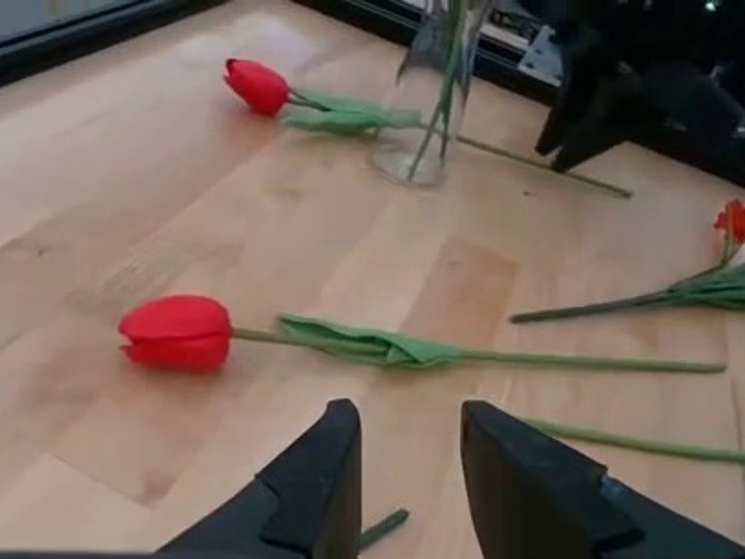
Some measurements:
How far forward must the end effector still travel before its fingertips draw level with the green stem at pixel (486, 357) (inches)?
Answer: 7.7 in
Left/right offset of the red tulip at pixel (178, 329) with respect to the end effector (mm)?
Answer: 84 mm left
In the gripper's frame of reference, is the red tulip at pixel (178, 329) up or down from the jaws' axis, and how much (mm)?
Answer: 26 mm down
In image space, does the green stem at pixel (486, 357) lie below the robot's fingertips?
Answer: no
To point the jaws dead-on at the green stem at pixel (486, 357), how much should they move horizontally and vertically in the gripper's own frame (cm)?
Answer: 5.9 cm right / 6.3 cm down
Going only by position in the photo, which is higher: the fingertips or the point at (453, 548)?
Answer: the fingertips
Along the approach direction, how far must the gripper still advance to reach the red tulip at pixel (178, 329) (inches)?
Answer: 5.3 in
